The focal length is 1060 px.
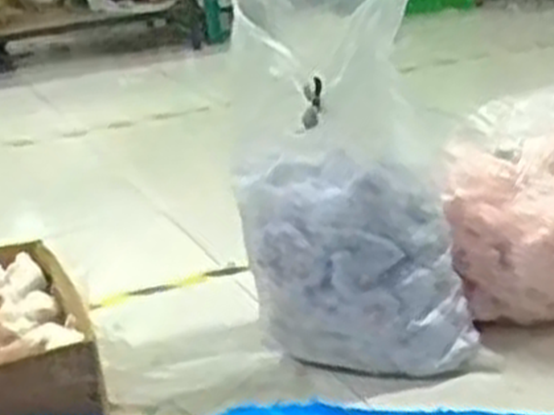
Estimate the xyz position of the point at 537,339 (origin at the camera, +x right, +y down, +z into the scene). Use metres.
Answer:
(0.508, 0.257, 2.022)

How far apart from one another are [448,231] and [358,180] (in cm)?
21.4

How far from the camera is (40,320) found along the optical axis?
182.7cm

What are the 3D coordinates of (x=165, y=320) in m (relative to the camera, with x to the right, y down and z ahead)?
(-0.230, 0.235, 2.222)

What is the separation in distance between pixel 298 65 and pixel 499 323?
0.68 meters

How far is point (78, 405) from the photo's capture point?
5.200 ft

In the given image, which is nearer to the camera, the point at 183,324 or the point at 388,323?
the point at 388,323

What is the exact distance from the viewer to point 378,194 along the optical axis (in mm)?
1733

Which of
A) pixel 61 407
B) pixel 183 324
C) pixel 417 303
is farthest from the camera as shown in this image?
pixel 183 324

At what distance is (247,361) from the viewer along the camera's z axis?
6.174ft

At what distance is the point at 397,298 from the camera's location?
6.103ft

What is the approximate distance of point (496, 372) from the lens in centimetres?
193.0

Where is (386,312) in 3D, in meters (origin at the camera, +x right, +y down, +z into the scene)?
(0.196, 0.188, 1.874)

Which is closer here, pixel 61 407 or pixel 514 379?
pixel 61 407

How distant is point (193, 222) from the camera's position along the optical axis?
259.9 cm

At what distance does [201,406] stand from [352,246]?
0.42 meters

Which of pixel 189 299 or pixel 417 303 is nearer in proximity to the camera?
pixel 417 303

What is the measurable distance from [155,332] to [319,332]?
46.2 centimetres

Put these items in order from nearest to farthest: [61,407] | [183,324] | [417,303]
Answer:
[61,407] < [417,303] < [183,324]

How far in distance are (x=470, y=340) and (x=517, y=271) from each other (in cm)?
15.7

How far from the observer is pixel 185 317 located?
223.7 centimetres

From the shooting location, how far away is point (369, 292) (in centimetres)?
184.3

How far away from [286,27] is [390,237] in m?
0.38
